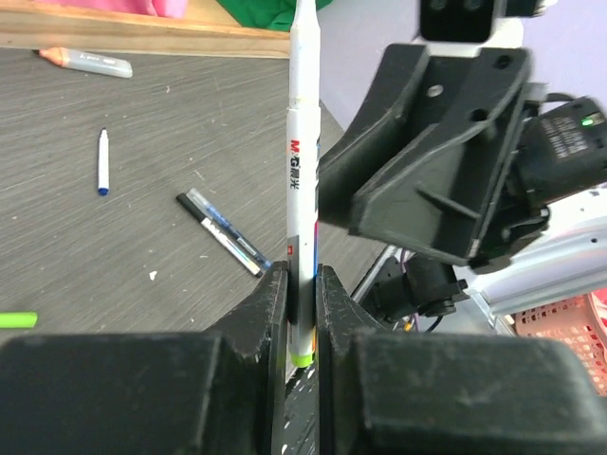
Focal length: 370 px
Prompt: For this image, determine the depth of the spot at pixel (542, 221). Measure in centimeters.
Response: 26.2 cm

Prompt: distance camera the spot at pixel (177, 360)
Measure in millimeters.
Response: 34 mm

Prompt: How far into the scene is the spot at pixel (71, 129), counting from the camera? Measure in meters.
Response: 0.399 m

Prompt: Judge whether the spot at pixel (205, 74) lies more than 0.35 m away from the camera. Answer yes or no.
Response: yes

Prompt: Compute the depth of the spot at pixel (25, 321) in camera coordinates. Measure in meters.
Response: 0.294 m

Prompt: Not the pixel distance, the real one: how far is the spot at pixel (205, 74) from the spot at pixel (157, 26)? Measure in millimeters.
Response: 103 mm

